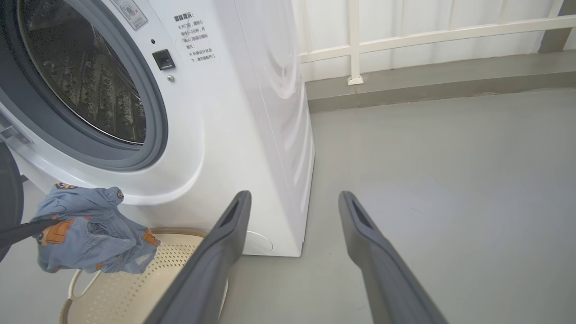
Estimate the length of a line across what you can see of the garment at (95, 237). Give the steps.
Real span ≈ 12.2 cm
Edges: (95, 270), (96, 188)
Span in the image = sqrt((96 - 95)^2 + (270 - 188)^2) = 82 px
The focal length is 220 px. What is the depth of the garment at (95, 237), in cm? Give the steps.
Depth = focal length * real span / span in the image = 220 * 12.2 / 82 = 32.7 cm
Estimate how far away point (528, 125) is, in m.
0.678
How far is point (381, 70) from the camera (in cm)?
107.1
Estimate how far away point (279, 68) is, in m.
0.385
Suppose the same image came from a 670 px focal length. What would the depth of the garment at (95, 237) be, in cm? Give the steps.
Depth = focal length * real span / span in the image = 670 * 12.2 / 82 = 99.7 cm
